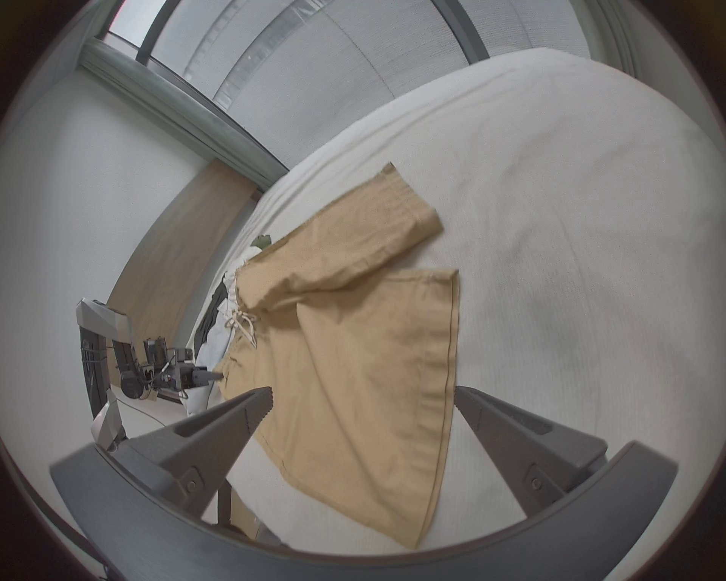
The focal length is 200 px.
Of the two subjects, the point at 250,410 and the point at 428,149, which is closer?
the point at 250,410

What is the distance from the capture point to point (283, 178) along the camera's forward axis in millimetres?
1146

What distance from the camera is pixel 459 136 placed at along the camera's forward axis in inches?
10.19

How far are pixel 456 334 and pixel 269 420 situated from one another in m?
0.261

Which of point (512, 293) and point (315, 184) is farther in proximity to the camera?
point (315, 184)

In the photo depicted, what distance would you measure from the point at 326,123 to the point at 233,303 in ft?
3.927

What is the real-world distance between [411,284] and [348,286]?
7.9 centimetres

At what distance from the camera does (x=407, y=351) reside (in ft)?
0.515

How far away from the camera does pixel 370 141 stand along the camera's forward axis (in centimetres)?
48.5

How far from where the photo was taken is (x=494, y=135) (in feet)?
0.698

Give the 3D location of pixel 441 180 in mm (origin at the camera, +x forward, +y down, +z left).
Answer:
(235, -150, -109)

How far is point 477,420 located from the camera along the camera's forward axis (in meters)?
0.067

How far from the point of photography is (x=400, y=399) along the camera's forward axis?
14.1 cm

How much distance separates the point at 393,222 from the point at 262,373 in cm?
30.5

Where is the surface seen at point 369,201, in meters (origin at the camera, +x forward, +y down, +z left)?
(0.319, -0.154, -0.012)

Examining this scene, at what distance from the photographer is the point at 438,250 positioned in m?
0.187

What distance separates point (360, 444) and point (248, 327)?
13.86 inches

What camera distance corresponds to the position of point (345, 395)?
15.9 centimetres

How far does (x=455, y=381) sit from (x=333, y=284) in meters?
0.158

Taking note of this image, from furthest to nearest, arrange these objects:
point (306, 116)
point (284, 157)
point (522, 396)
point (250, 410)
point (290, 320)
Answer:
1. point (284, 157)
2. point (306, 116)
3. point (290, 320)
4. point (522, 396)
5. point (250, 410)

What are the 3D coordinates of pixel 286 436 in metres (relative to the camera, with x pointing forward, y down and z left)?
(0.193, 0.174, 0.091)

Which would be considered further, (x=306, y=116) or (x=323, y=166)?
(x=306, y=116)

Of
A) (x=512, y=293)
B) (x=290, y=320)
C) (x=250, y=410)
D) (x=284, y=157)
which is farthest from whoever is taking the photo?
(x=284, y=157)
